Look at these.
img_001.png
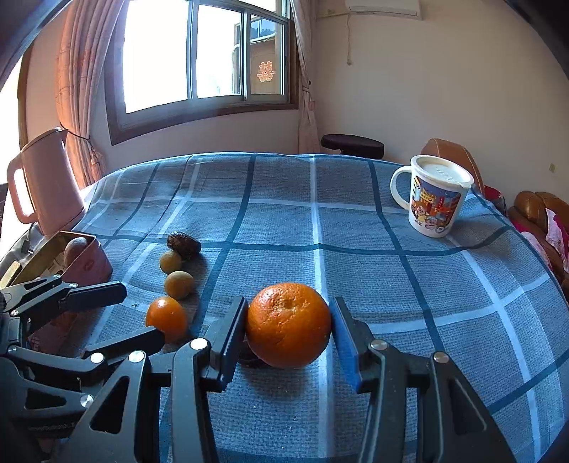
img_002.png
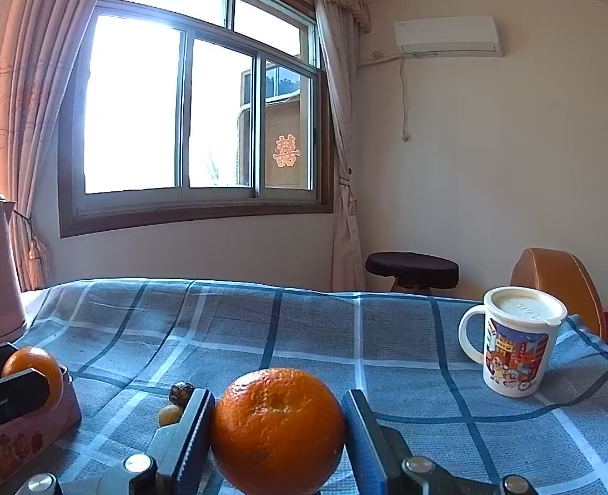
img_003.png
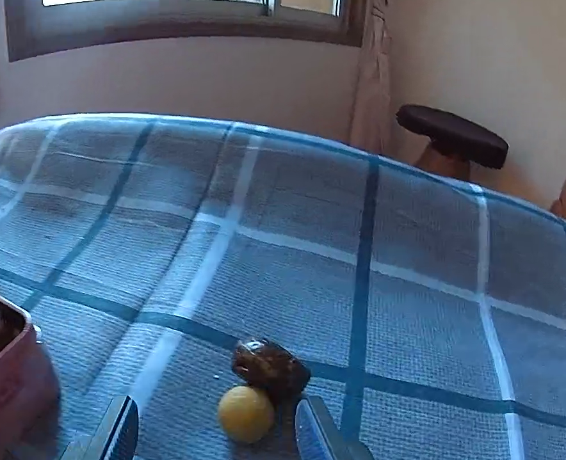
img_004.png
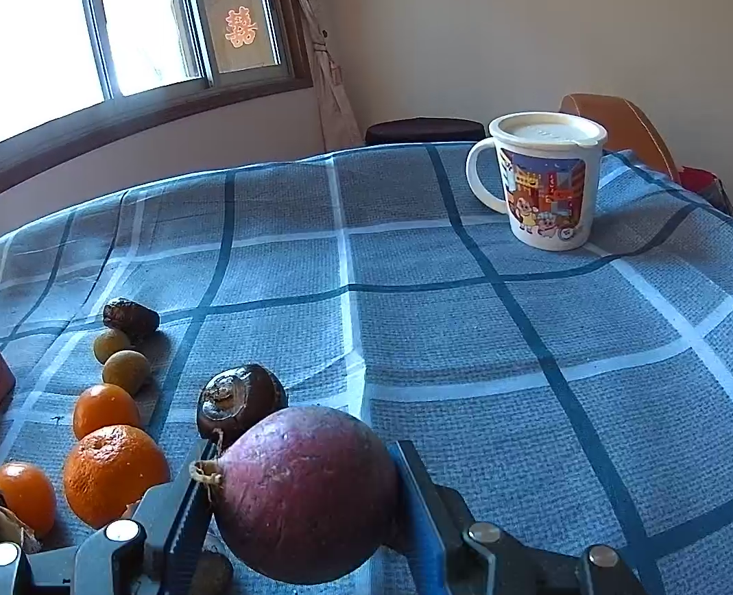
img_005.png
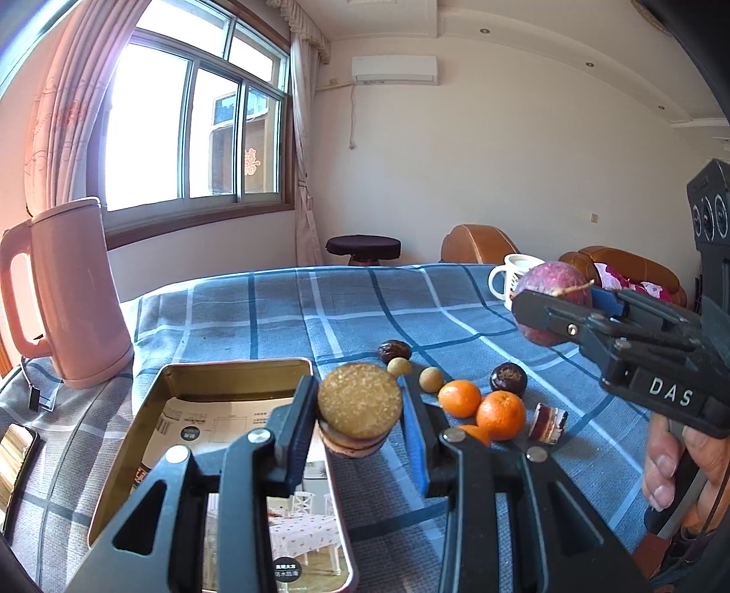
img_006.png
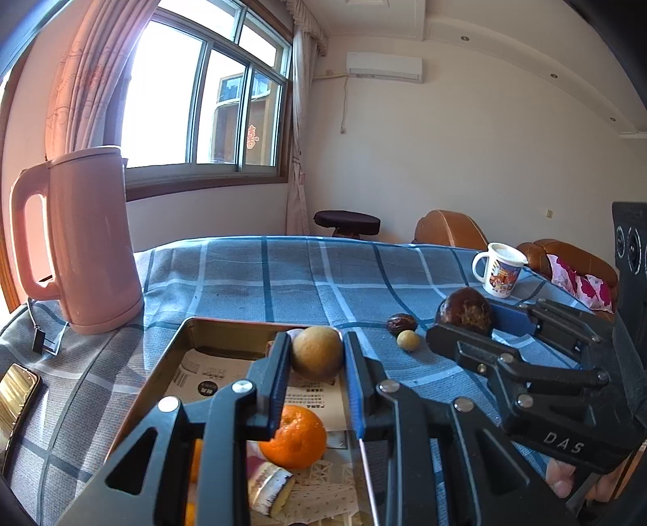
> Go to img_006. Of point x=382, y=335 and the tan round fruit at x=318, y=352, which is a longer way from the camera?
point x=382, y=335
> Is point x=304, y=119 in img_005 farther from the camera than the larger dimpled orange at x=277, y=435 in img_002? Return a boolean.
true
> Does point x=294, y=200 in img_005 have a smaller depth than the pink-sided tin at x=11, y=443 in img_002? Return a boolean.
false
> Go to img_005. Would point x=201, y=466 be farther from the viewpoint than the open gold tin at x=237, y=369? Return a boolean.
false
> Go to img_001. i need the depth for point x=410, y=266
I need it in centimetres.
22.1 cm
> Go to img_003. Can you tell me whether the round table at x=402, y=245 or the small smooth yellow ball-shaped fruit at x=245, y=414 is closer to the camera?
the small smooth yellow ball-shaped fruit
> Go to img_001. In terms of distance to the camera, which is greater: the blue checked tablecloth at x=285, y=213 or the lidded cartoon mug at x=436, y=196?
the blue checked tablecloth
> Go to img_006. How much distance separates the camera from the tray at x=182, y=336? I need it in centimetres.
20.1 cm
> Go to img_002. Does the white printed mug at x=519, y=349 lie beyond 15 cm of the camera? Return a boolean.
true
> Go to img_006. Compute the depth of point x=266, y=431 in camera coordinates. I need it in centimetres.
6.6 cm
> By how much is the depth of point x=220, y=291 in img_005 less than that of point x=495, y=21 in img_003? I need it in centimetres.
137.5 cm
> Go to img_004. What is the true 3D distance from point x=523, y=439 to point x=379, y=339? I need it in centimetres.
9.7 cm
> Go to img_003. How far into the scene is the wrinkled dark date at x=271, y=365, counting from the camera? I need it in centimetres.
16.8 cm
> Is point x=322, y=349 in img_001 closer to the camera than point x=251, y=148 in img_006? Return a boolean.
true
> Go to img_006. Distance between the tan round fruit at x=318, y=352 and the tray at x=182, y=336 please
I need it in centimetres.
15.9 cm
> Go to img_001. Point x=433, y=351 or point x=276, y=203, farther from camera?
point x=276, y=203
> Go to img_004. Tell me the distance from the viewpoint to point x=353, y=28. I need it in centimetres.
216.4 cm
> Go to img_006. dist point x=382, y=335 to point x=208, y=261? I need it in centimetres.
28.6 cm
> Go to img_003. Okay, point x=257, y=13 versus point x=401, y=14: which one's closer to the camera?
point x=257, y=13
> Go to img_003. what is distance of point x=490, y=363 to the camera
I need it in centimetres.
22.7 cm
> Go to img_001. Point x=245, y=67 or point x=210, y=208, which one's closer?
point x=210, y=208
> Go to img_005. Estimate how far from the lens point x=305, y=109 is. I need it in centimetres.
186.1 cm
